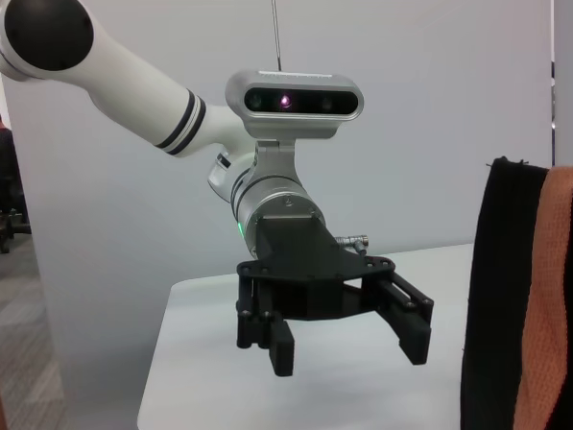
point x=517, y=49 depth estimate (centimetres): 88.8
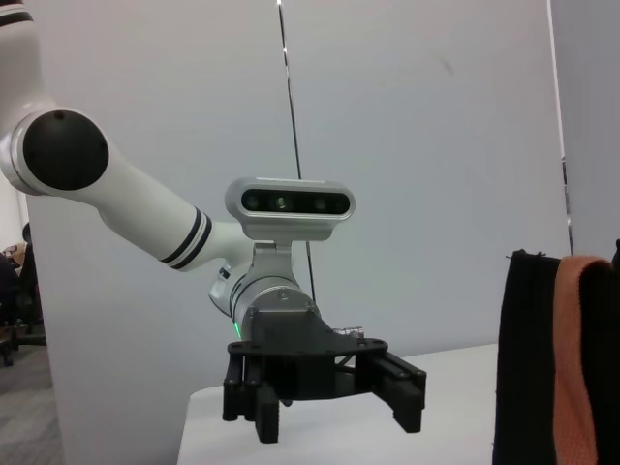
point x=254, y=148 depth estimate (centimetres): 87.7
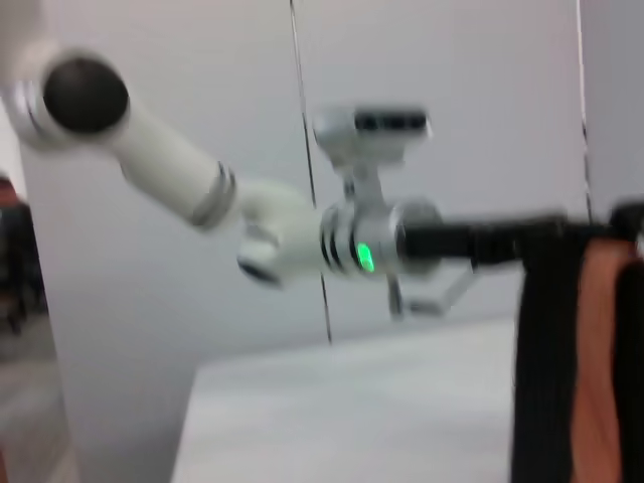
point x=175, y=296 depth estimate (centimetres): 89.1
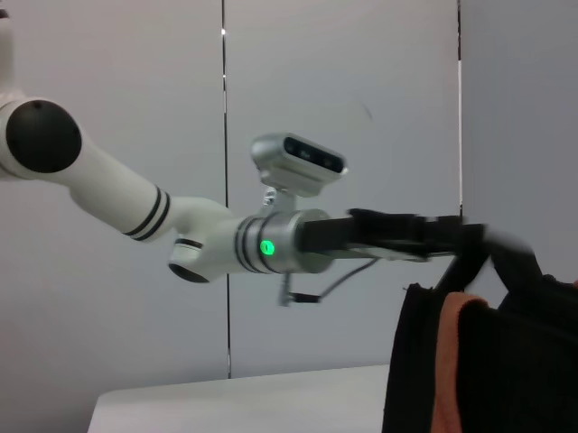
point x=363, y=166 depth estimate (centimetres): 94.2
